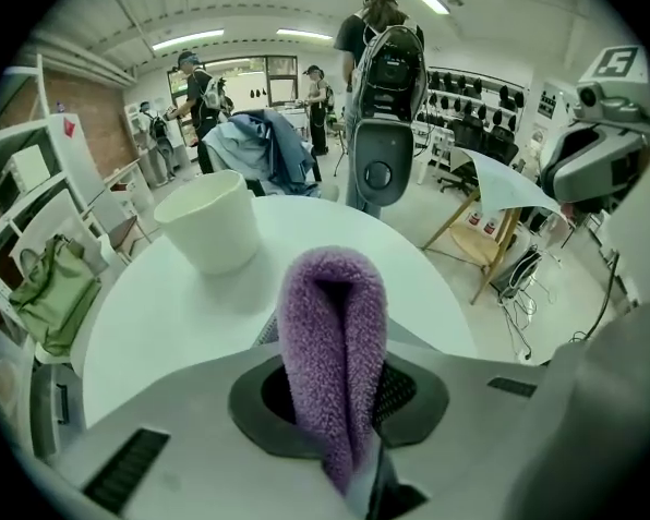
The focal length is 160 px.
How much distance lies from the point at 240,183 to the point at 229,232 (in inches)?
1.87

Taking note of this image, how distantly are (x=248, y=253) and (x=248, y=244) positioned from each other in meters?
0.011

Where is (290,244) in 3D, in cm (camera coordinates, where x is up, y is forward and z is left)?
(1.9, 20.6, 4.3)

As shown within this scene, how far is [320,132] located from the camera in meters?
2.434

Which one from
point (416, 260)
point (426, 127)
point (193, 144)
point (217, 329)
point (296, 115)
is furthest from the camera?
point (193, 144)

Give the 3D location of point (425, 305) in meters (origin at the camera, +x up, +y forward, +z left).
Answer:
(-0.046, 0.144, -0.099)

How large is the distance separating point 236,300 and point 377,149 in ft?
2.921

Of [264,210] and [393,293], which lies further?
[264,210]

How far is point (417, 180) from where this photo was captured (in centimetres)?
200.8

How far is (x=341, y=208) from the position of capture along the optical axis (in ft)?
0.841

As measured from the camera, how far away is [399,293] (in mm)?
155

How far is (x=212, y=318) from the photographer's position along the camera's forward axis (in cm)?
14.2

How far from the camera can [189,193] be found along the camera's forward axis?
0.154m

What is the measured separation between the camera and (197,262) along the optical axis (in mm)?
148

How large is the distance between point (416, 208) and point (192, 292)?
1.819 metres

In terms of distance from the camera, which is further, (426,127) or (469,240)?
(426,127)

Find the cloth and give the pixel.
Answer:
(335, 348)

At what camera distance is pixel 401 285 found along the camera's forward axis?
0.161m
